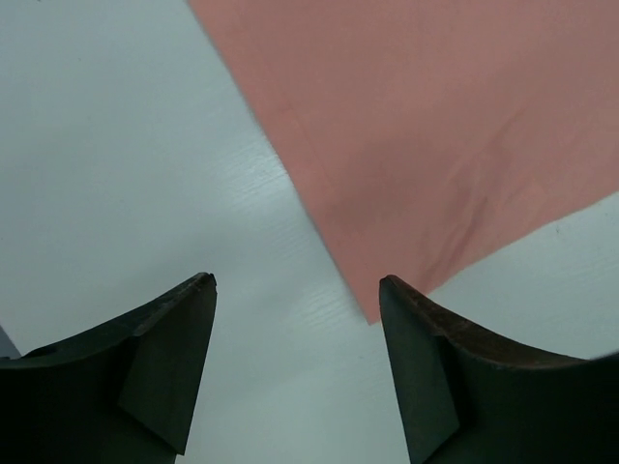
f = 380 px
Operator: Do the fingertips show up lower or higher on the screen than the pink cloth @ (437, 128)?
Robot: lower
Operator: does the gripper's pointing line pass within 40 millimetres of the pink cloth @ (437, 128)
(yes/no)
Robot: no
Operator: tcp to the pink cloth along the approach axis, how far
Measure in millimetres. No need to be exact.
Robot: ~137 millimetres
